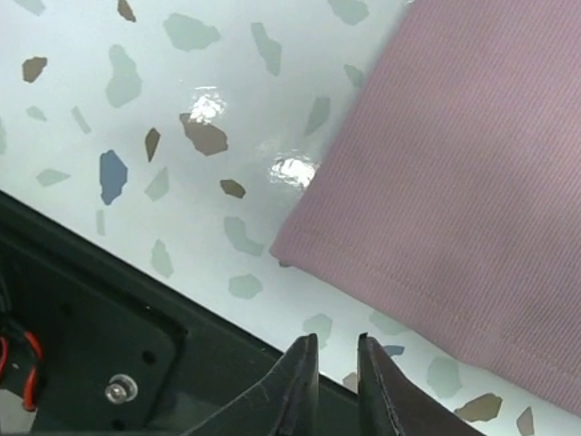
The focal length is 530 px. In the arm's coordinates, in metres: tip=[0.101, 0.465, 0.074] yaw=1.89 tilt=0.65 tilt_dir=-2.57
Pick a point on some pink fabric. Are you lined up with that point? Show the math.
Pink fabric: at (533, 191)
Where the gripper would land if it went straight down: (367, 294)
Error right in the image ≈ 0.060 m
Error up in the image ≈ 0.040 m
Image right, in the arm's axes = (cos(yaw), sin(yaw)) = (cos(1.89), sin(1.89)) = (-0.314, 0.949)
Image up, in the arm's axes = (-sin(yaw), cos(yaw)) = (-0.949, -0.314)
Move = error right × image right + error up × image up = 0.060 × (-0.314, 0.949) + 0.040 × (-0.949, -0.314) = (-0.057, 0.044) m
Goal = tip + move = (0.101, 0.465) + (-0.057, 0.044) = (0.044, 0.509) m
Length of the move = √((-0.057)² + 0.044²) = 0.072 m
Lined up (within 0.02 m)? 0.072 ≥ 0.02, so no
